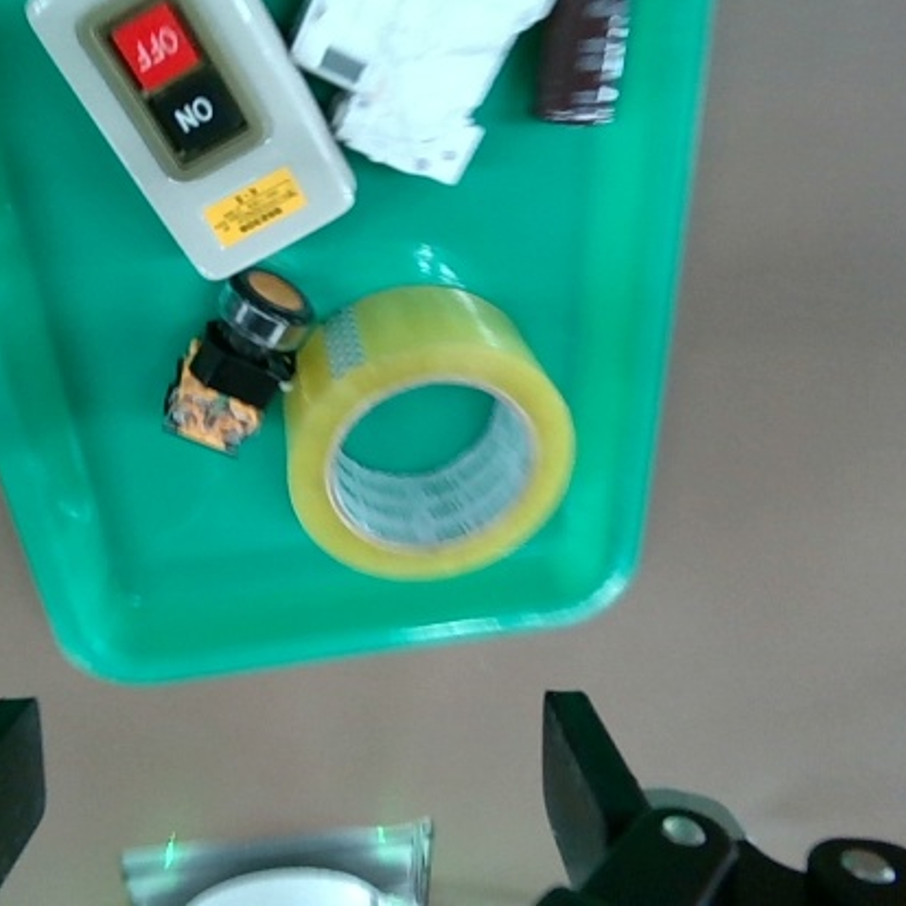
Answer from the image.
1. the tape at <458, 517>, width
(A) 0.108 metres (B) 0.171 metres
(A)
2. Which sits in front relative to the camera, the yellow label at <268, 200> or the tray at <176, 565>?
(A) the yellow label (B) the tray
(A)
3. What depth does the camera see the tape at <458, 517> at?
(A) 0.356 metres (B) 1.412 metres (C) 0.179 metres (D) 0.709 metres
(A)
